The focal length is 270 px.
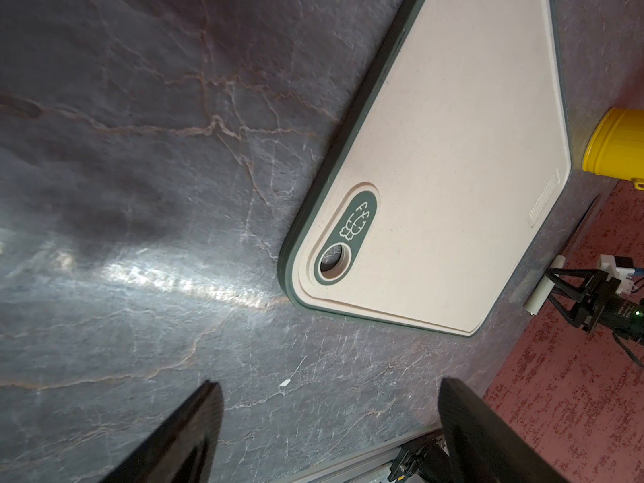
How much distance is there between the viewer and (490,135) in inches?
9.05

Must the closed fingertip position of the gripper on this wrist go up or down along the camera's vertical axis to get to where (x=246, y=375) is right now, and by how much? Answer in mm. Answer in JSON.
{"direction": "down", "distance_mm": 37}

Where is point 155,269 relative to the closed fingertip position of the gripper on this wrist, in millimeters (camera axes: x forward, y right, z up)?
(34, -81, 37)

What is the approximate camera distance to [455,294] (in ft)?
1.045

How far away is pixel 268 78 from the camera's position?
12.4 cm

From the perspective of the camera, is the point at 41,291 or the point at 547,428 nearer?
the point at 41,291

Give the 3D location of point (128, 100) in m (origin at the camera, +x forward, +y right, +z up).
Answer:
(0.101, -0.071, 0.049)

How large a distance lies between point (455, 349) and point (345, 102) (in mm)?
404

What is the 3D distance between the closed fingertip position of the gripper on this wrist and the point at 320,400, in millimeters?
181

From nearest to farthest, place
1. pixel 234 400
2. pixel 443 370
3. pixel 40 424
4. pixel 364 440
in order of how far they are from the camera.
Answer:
pixel 40 424, pixel 234 400, pixel 364 440, pixel 443 370

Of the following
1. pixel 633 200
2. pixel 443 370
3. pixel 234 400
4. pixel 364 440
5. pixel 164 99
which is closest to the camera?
pixel 164 99

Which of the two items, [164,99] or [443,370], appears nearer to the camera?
[164,99]

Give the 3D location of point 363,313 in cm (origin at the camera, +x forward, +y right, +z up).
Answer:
(22.2, 3.5, -5.5)

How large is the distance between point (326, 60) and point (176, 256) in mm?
116

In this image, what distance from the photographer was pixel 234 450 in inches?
8.37

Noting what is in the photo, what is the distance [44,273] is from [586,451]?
36.68 inches

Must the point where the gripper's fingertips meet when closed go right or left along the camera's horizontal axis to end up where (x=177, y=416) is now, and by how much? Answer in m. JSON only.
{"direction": "left", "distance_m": 0.044}

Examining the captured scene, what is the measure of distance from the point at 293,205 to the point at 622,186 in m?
0.916

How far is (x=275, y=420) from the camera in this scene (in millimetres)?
227

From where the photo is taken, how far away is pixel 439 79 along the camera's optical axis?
0.171 m

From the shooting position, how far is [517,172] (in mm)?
287

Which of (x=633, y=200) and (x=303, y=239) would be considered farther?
(x=633, y=200)

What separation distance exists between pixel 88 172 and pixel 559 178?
1.656 feet

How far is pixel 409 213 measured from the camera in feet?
0.680

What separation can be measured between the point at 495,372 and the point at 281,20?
2.652 feet

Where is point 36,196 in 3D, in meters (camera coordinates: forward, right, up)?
(0.098, -0.100, 0.015)

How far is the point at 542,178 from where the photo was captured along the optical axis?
13.20 inches
